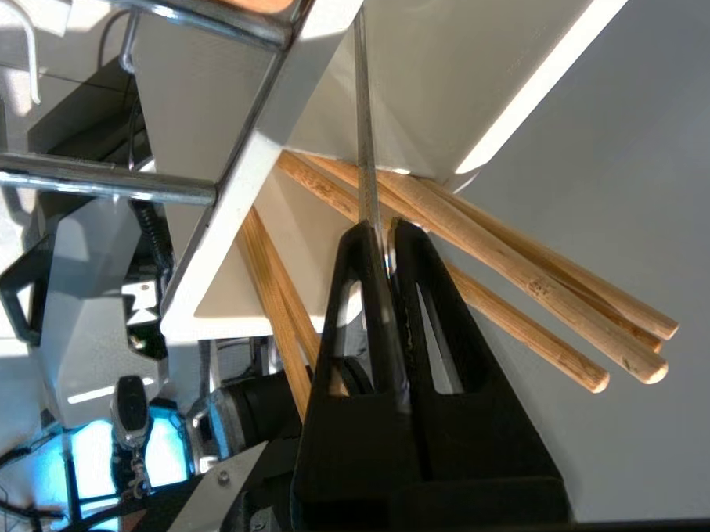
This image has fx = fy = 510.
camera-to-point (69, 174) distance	11.8 cm
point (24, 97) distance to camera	66.8 cm
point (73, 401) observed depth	78.6 cm
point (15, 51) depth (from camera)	62.2 cm
